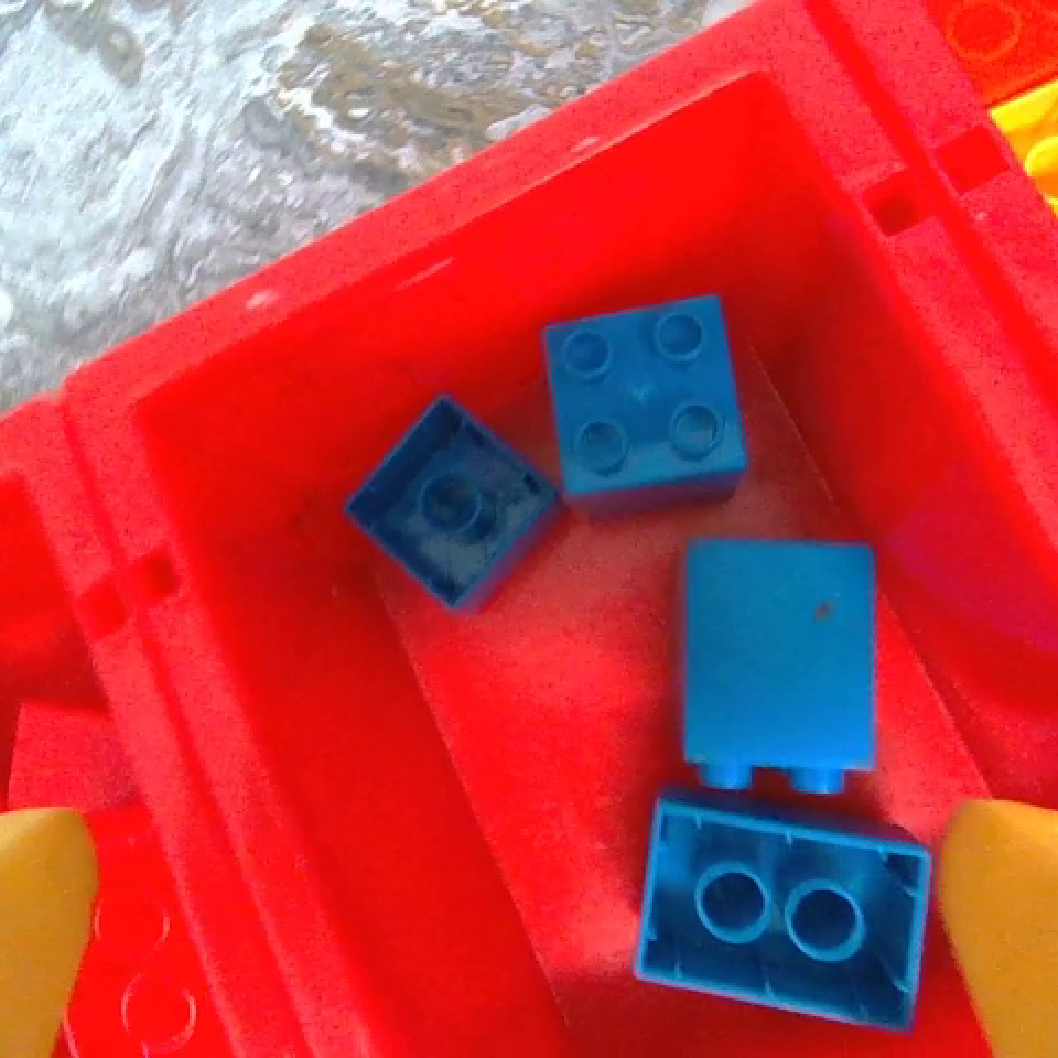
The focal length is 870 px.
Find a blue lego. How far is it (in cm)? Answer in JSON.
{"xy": [452, 505], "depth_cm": 17.8}
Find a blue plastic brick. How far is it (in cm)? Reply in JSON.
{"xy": [776, 909], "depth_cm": 15.7}
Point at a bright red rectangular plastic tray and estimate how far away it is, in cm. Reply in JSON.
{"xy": [397, 792], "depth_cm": 15.3}
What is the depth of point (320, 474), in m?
0.175
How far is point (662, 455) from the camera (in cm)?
14.9
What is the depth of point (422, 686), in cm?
19.1
